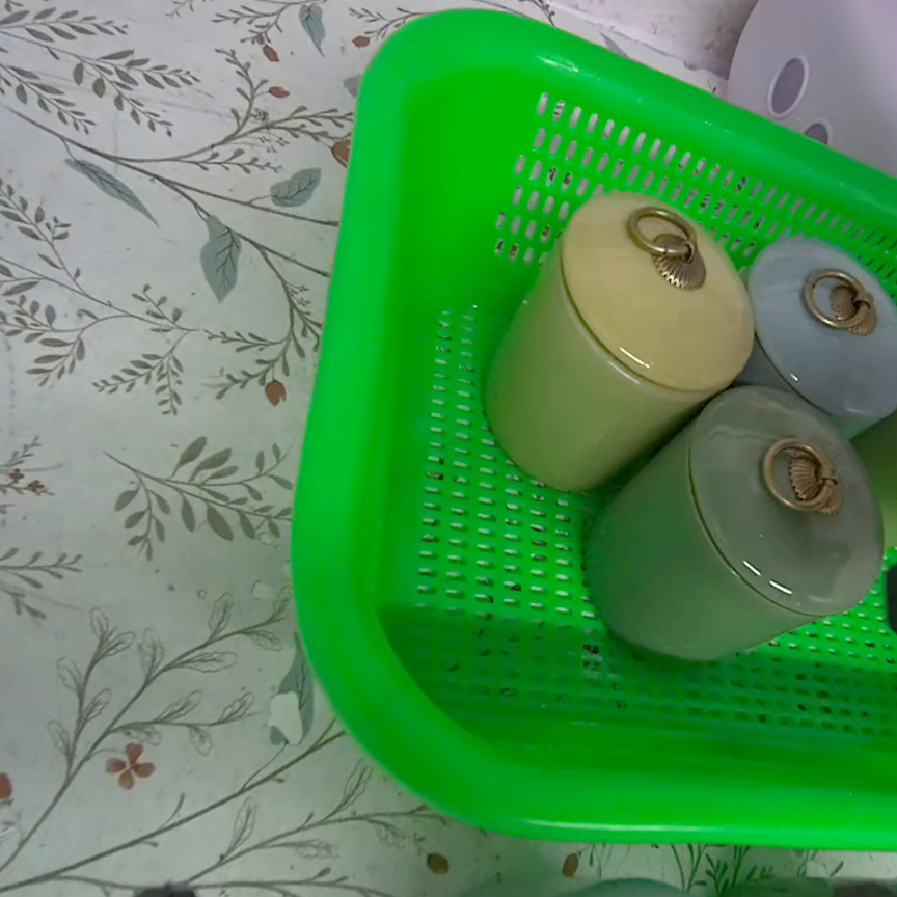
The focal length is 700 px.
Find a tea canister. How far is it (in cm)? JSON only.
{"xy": [625, 342], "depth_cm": 22.9}
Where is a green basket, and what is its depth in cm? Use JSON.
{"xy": [825, 744], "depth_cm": 30.5}
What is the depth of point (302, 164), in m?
0.320
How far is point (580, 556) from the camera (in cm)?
29.4
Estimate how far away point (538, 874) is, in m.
0.244
